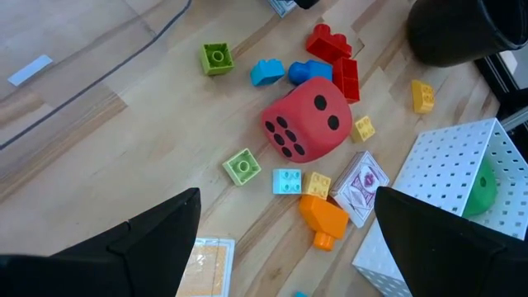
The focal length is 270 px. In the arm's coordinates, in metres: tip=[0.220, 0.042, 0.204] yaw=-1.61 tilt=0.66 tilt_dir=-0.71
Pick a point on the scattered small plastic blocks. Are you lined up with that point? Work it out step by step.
Scattered small plastic blocks: pixel (241, 165)
Where the gripper would land, going straight down: (192, 193)
Gap right in the image ≈ 0.055 m
Gap up in the image ≈ 0.033 m
Image right, in the arm's axes = (cos(yaw), sin(yaw)) = (cos(-1.61), sin(-1.61)) = (-0.039, -0.999)
Image up, in the arm's axes = (-sin(yaw), cos(yaw)) = (0.999, -0.039)
Move = gap right × image right + gap up × image up = 0.055 × (-0.039, -0.999) + 0.033 × (0.999, -0.039) = (0.031, -0.056) m
New position = tip + move = (0.220, 0.042) + (0.031, -0.056) = (0.251, -0.014) m
Length of the move = √(0.031² + (-0.056)²) = 0.064 m
Lined up (within 0.02 m)? 0.064 ≥ 0.02, so no
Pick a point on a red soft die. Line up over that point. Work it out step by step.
Red soft die: pixel (307, 118)
Where the gripper would land, going straight down: (192, 193)
Gap right in the image ≈ 0.106 m
Gap up in the image ≈ 0.081 m
Image right, in the arm's axes = (cos(yaw), sin(yaw)) = (cos(-1.61), sin(-1.61)) = (-0.039, -0.999)
Image up, in the arm's axes = (-sin(yaw), cos(yaw)) = (0.999, -0.039)
Move = gap right × image right + gap up × image up = 0.106 × (-0.039, -0.999) + 0.081 × (0.999, -0.039) = (0.077, -0.109) m
New position = tip + move = (0.220, 0.042) + (0.077, -0.109) = (0.297, -0.067) m
Length of the move = √(0.077² + (-0.109)²) = 0.133 m
Lined up before moving (within 0.02 m)? 0.133 ≥ 0.02, so no
